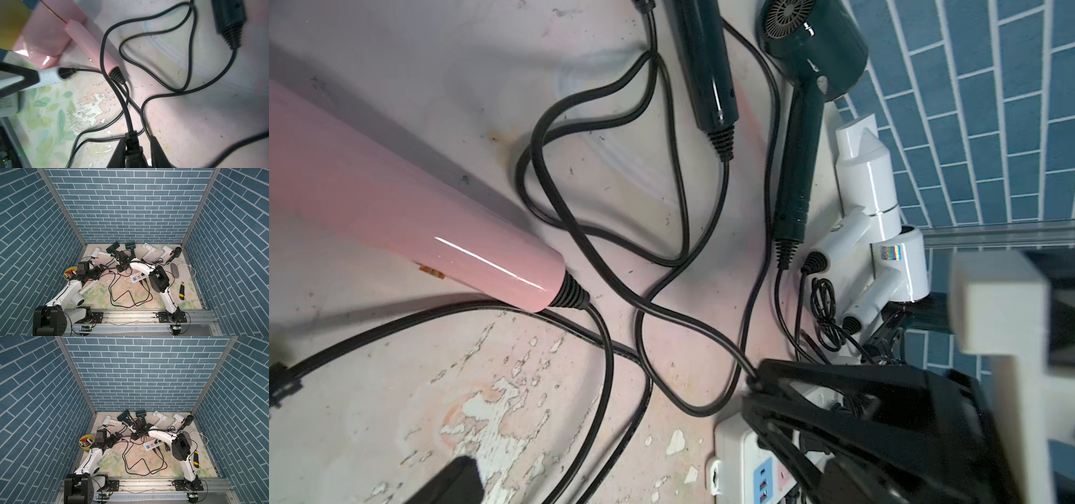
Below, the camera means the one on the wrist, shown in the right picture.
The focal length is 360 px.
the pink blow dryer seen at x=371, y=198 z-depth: 11.9 cm.
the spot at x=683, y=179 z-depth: 28.9 cm.
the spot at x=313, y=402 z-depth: 13.0 cm.
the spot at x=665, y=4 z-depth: 27.6 cm.
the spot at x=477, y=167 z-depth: 17.6 cm.
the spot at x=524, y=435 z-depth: 19.1 cm.
